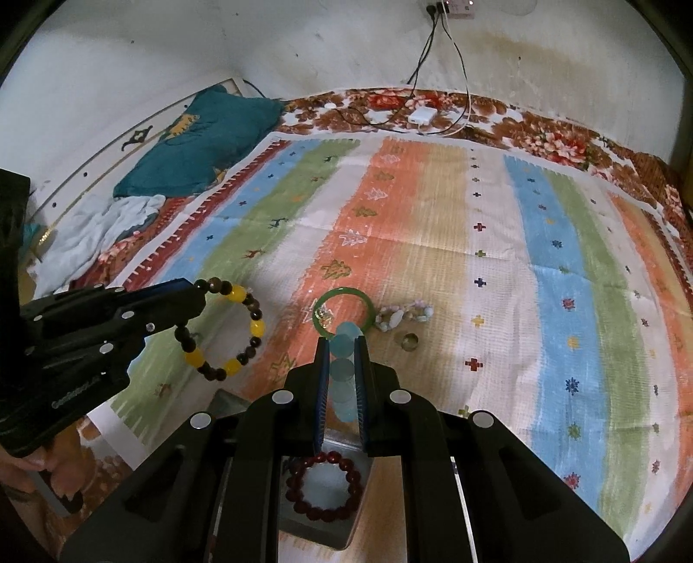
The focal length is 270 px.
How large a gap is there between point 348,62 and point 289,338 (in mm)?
1053

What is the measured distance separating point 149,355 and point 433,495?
15.57 inches

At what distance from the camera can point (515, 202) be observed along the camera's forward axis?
41.5cm

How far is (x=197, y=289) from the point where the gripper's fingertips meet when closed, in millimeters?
91

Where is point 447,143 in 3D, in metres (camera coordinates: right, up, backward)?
(0.268, 0.368, -0.594)

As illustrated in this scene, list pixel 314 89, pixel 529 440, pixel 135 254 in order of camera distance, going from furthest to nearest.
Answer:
pixel 314 89 → pixel 135 254 → pixel 529 440

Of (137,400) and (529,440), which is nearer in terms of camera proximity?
(529,440)

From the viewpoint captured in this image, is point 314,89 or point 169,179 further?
point 314,89

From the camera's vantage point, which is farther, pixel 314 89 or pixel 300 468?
pixel 314 89

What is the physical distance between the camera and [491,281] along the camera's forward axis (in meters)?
0.312

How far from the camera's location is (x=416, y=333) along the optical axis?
28.6cm

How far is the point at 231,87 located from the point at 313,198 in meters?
0.959

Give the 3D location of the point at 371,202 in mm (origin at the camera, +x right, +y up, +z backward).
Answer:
(46, 144, -457)

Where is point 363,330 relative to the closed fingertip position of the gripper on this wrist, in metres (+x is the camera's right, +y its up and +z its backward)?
(0.019, -0.016, -0.167)

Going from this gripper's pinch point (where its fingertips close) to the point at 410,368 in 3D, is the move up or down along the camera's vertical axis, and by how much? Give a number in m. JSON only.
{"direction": "down", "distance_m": 0.051}

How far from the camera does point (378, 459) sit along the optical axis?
202 millimetres

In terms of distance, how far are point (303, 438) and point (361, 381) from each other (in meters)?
0.031

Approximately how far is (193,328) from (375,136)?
2.115 ft

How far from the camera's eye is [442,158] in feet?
1.773

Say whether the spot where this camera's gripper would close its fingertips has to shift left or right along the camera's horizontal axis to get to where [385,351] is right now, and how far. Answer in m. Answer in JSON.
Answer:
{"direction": "right", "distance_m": 0.042}

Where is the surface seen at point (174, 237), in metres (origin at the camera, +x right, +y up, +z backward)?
(-0.366, 0.099, -0.481)

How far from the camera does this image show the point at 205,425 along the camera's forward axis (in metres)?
0.061

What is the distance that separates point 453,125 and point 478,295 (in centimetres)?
63.0

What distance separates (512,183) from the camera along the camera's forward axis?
0.459m

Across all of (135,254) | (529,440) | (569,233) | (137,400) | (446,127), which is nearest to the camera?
(529,440)

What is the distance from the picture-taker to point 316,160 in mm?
600

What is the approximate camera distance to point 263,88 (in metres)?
0.966
